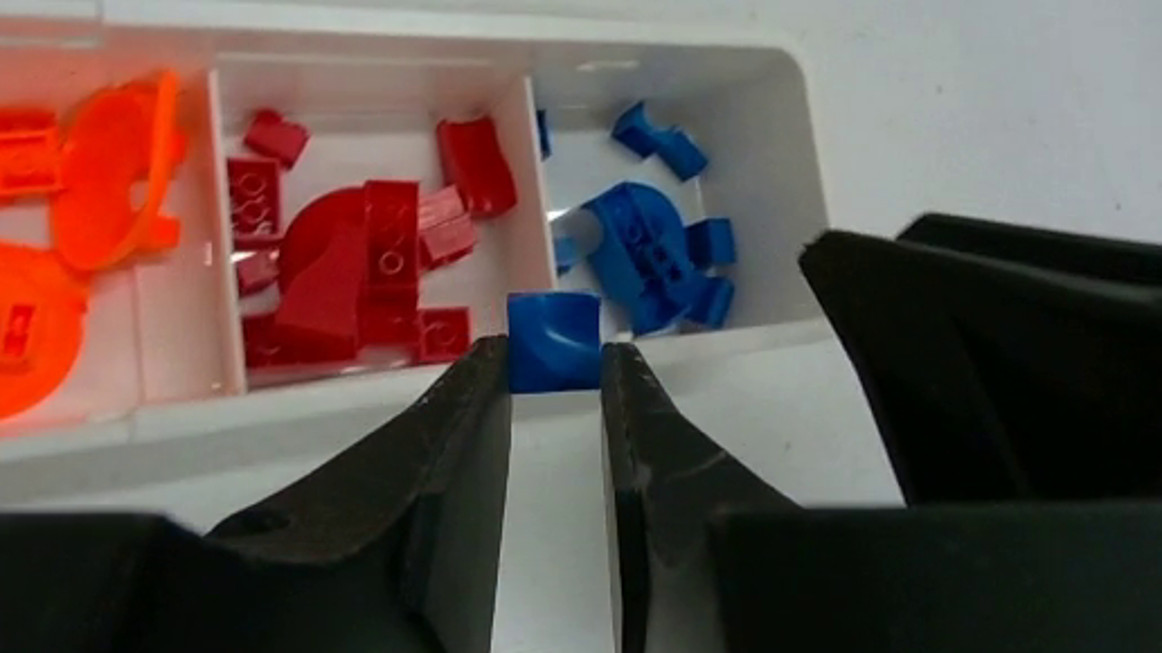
Please tell me the depth of the stray blue brick at (557, 347) as seen from the camera.
5.8 in.

Give your best guess for how wide the stray blue brick at (557, 347) is.
0.6 in.

